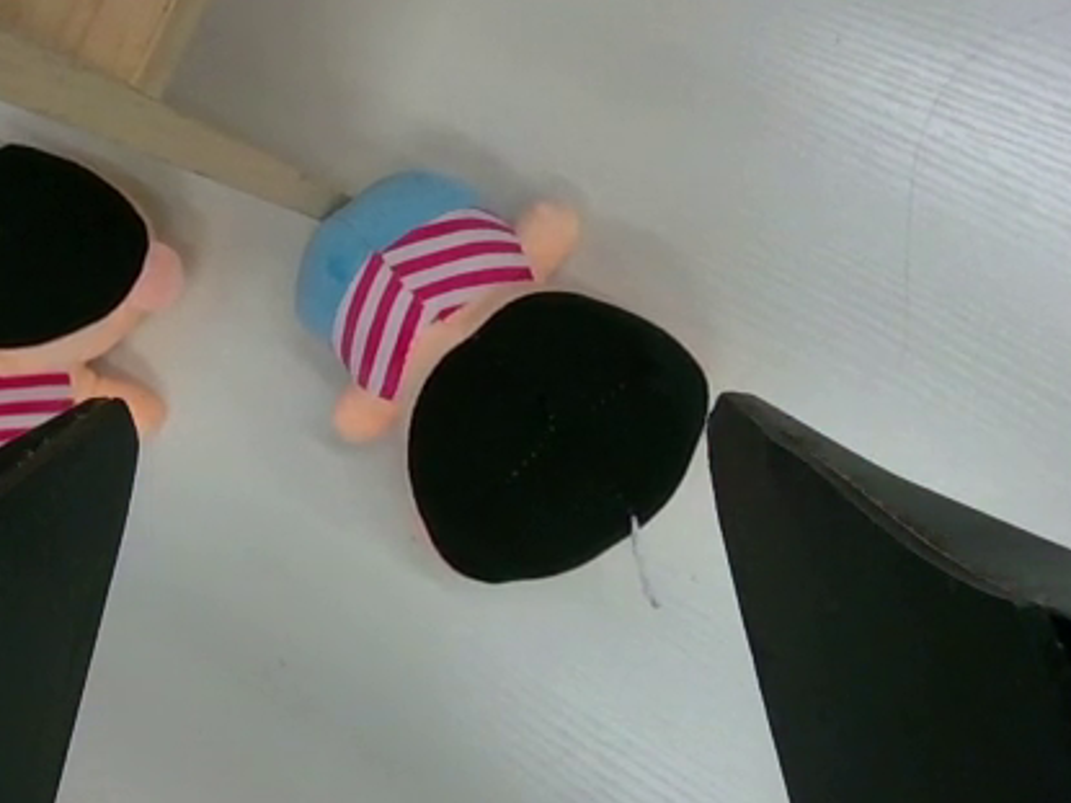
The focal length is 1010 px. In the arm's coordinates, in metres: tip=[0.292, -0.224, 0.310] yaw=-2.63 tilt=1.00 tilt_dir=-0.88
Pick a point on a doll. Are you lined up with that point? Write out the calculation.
Doll: pixel (556, 409)
Going straight down, the gripper lands at: (585, 412)
Gap right in the picture ≈ -0.010 m
Gap up in the picture ≈ 0.001 m
Picture right, in the arm's axes = (cos(yaw), sin(yaw)) = (cos(-2.63), sin(-2.63)) = (-0.872, -0.490)
Picture up, in the arm's axes = (-sin(yaw), cos(yaw)) = (0.490, -0.872)
Move = gap right * picture right + gap up * picture up = -0.010 * (-0.872, -0.490) + 0.001 * (0.490, -0.872) = (0.009, 0.004) m
New position = tip + move = (0.292, -0.224) + (0.009, 0.004) = (0.301, -0.220) m
Distance to move = sqrt(0.009^2 + 0.004^2) = 0.010 m
Lined up (within 0.02 m)? 0.010 < 0.02, so yes
